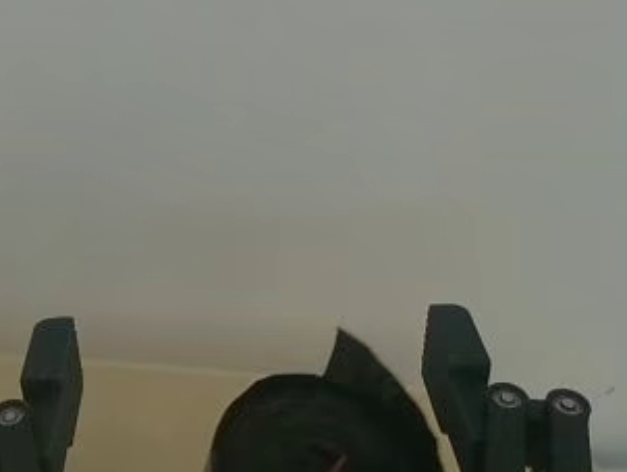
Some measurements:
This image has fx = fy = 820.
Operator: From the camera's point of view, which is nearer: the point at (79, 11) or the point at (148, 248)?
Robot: The point at (79, 11)
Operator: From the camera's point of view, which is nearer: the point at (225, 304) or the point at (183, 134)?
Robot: The point at (183, 134)
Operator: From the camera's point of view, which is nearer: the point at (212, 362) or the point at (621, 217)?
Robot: The point at (621, 217)
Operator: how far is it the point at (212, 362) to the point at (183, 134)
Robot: About 4.0 inches
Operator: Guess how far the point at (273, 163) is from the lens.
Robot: About 9.6 inches
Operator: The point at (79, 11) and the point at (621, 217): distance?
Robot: About 6.8 inches
